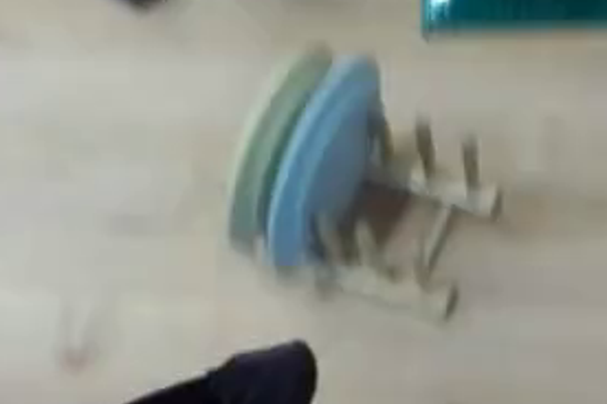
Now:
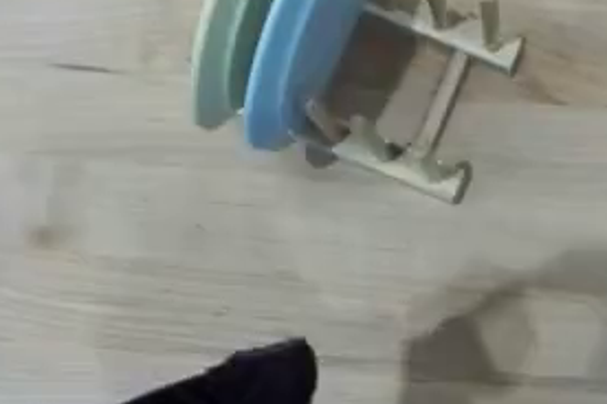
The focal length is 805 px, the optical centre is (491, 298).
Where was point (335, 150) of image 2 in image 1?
[342, 277]
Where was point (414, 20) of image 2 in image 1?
[409, 176]
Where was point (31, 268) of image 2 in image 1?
[61, 391]
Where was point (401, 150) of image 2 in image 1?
[399, 271]
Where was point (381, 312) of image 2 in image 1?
out of view
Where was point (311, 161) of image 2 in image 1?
[320, 292]
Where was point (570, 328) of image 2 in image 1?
out of view
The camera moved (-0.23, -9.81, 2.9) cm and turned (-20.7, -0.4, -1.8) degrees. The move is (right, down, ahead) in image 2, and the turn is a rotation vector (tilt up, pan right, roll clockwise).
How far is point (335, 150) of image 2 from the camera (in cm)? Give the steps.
In image 1: (342, 277)
Lens distortion: small
Corrected for the turn = (342, 277) rotated by (20.7, 0.4, 1.8) degrees = (342, -35)
Shift in y = -35 - 150 = -185 px
Pixels from centre = -35 - 298 = -333 px
Depth = (focal length × move down - pixels from centre × move ahead) / shift = (805 × (-9.81) - (-333) × 2.9) / (-185) = (-7897.05 - (-965.7)) / (-185) = -6931.35 / (-185) = 37.5 cm
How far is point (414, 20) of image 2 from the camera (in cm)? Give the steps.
In image 1: (409, 176)
Lens distortion: small
Corrected for the turn = (409, 176) rotated by (20.7, 0.4, 1.8) degrees = (414, -157)
Shift in y = -157 - 20 = -177 px
Pixels from centre = -157 - 298 = -455 px
Depth = (focal length × move down - pixels from centre × move ahead) / shift = (805 × (-9.81) - (-455) × 2.9) / (-177) = (-7897.05 - (-1319.5)) / (-177) = -6577.55 / (-177) = 37.2 cm
